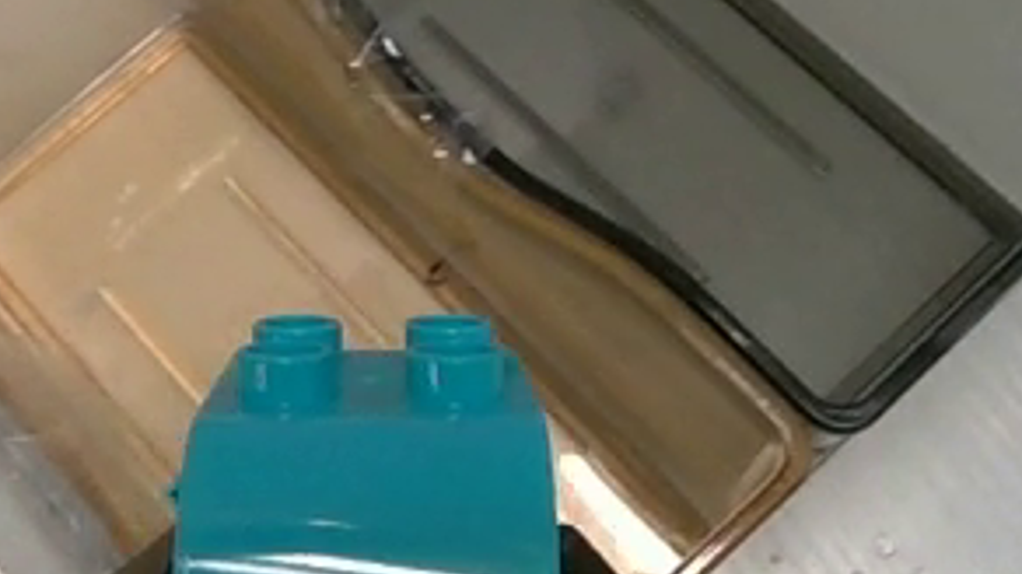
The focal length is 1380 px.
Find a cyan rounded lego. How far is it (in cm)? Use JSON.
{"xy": [365, 561], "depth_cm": 11.9}
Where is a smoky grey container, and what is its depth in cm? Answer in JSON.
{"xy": [785, 71], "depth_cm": 26.4}
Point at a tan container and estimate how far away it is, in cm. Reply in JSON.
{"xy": [120, 141], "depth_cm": 27.3}
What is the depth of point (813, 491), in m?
0.242
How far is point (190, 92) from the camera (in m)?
0.274
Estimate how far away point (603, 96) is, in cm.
26.7
